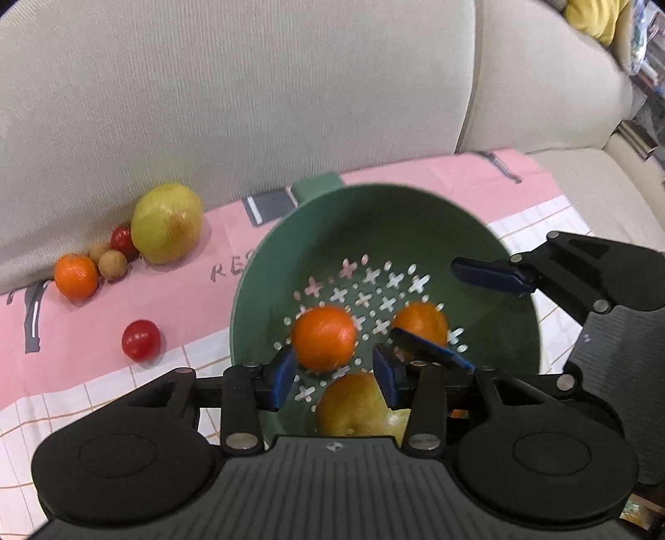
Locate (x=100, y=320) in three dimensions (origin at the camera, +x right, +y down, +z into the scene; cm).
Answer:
(-19.4, 3.6, 19.8)

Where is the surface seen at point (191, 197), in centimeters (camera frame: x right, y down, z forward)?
(-11.7, -6.3, 22.4)

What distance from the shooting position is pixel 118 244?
8.68 inches

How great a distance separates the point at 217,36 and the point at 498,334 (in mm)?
311

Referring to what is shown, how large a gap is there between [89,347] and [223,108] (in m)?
0.222

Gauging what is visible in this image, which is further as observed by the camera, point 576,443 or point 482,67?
point 482,67

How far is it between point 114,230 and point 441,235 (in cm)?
28.2

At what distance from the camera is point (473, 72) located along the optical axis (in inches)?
11.66

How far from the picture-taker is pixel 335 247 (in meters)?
0.219

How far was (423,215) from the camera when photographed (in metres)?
0.208

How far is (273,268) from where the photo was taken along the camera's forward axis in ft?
0.597

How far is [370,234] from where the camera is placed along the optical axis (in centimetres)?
22.0

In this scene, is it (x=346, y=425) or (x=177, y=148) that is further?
(x=177, y=148)

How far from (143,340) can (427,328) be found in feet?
0.642

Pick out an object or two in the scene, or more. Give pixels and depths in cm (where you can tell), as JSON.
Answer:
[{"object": "red tomato", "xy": [124, 241], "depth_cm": 22.2}, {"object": "cloth", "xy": [187, 299], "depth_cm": 22.1}, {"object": "yellow pear", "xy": [358, 405]}, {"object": "green colander", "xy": [395, 224], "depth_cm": 21.4}, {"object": "large yellow-green fruit", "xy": [166, 229], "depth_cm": 20.9}]

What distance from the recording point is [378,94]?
26.8 centimetres

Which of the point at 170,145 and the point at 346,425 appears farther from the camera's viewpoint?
the point at 170,145

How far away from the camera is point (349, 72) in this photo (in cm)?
23.9
